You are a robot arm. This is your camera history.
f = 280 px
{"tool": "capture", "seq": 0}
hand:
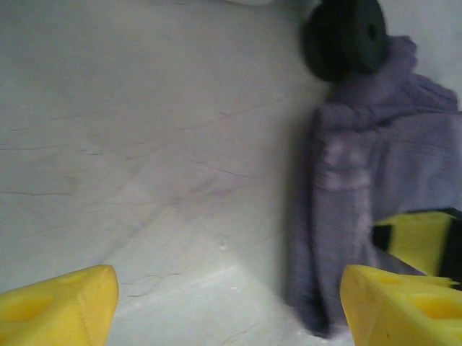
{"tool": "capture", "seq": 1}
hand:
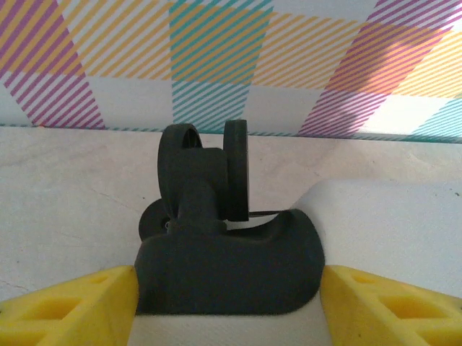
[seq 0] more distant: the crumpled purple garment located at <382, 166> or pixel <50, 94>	The crumpled purple garment located at <382, 166>
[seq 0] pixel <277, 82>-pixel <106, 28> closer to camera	Pixel <106, 28>
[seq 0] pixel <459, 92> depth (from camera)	37.6 cm
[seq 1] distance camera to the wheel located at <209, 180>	13.1 cm
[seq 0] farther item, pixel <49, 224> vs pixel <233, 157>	Pixel <233, 157>
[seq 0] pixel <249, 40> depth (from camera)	21.4 cm
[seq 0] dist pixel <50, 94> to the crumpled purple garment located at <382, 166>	26.8 cm
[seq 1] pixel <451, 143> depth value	43.0 cm
